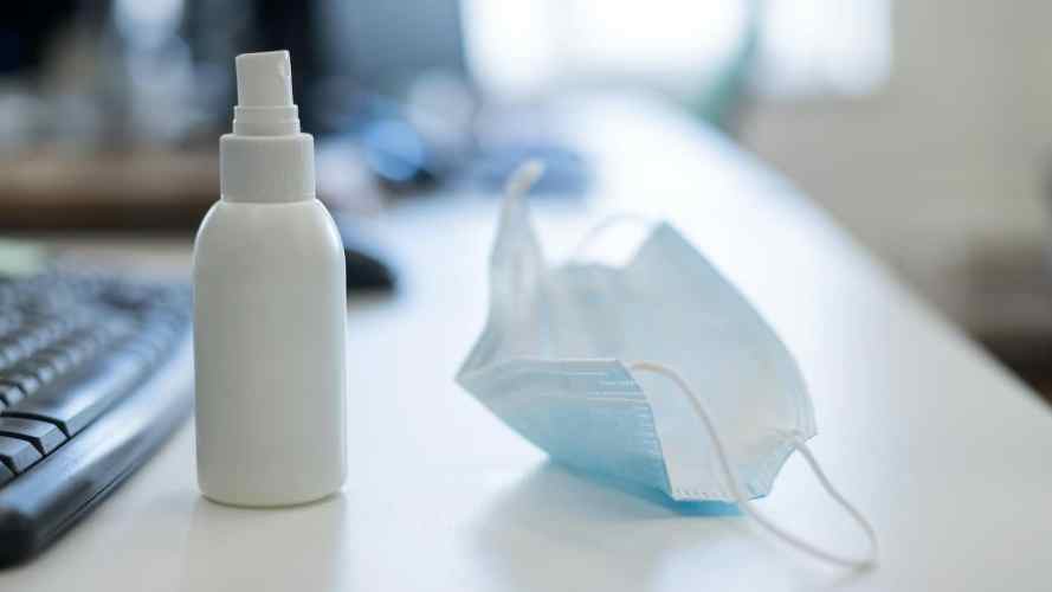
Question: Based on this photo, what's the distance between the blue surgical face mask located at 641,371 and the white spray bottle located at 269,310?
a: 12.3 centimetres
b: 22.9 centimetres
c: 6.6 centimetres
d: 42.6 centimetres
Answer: a

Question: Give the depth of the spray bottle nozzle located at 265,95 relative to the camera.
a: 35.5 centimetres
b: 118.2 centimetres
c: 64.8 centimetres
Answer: c

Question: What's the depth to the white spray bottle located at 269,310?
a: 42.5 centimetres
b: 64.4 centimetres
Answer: b

